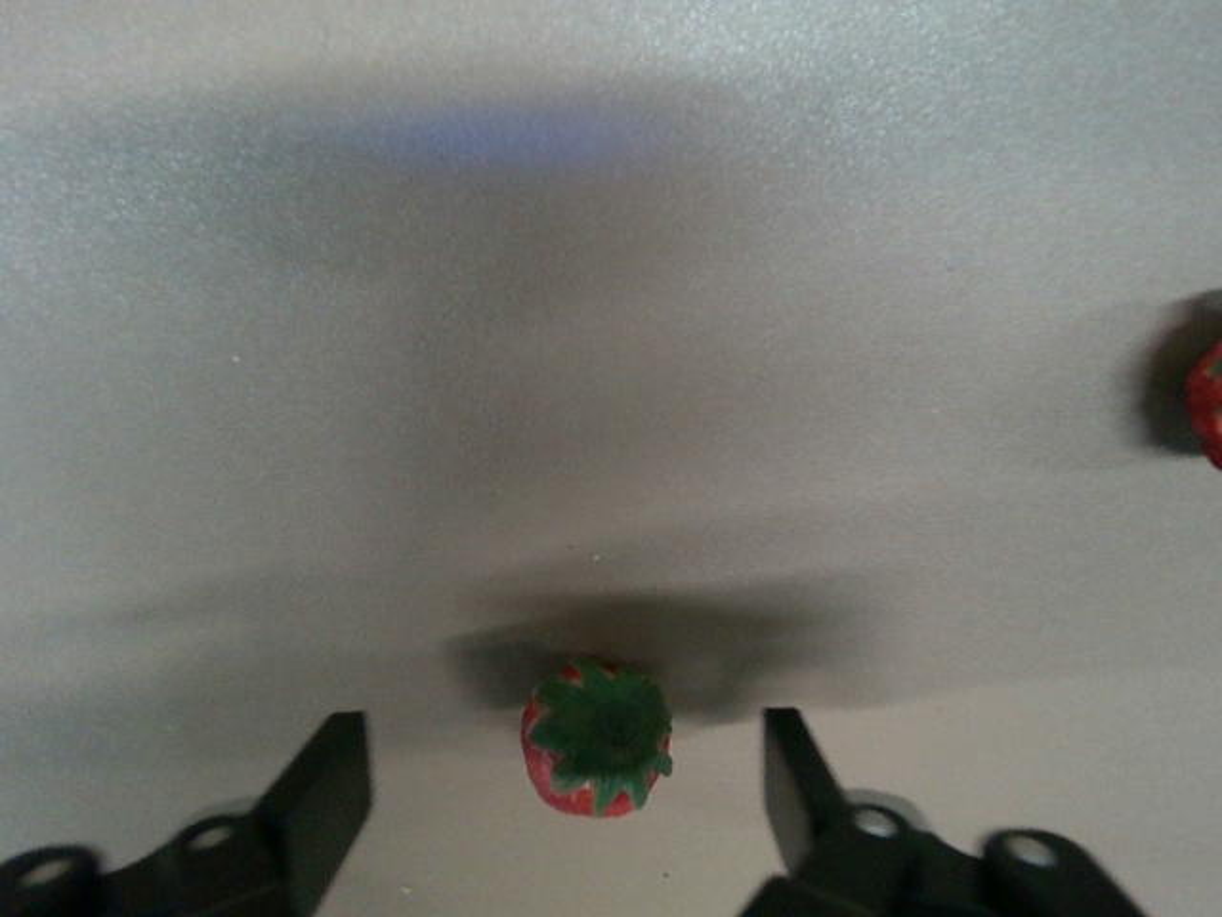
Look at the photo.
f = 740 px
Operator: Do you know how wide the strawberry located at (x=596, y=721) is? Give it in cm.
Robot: Best guess: 3.1 centimetres.
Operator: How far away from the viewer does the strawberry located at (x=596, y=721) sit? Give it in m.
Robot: Maybe 0.153 metres.
